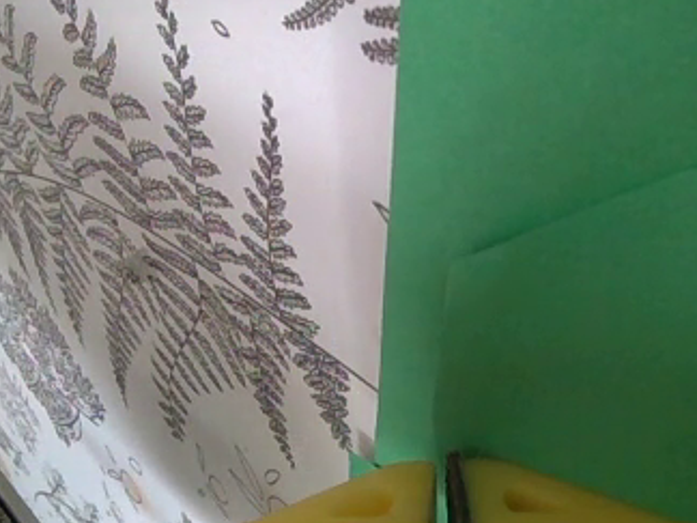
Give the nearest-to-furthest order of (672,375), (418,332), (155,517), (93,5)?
(672,375) → (418,332) → (93,5) → (155,517)

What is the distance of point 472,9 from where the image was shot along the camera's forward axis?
67 millimetres

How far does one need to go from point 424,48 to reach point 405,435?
0.158 feet

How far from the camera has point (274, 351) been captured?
122mm

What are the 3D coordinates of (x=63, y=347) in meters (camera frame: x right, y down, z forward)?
(-0.067, 0.020, 0.210)

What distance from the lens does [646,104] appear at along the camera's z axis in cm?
6.0

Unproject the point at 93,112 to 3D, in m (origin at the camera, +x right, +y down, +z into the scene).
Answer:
(-0.040, -0.024, 0.137)

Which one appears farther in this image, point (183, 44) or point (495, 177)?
point (183, 44)

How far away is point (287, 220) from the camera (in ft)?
0.340

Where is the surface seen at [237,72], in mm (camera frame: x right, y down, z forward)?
(-13, -22, 98)

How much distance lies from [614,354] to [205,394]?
9.2 cm

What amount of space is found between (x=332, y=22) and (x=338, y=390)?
0.050m

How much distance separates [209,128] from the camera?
109mm

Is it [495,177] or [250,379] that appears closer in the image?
[495,177]

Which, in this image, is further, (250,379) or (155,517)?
(155,517)

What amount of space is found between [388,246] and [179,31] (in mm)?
41

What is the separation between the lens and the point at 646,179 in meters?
0.063

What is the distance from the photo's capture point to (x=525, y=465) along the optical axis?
0.283 feet

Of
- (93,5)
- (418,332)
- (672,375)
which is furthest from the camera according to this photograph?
(93,5)

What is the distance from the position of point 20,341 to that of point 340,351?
163 mm

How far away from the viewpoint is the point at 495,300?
8.0 centimetres

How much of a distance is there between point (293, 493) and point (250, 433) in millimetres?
12

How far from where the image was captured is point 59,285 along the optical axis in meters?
0.191
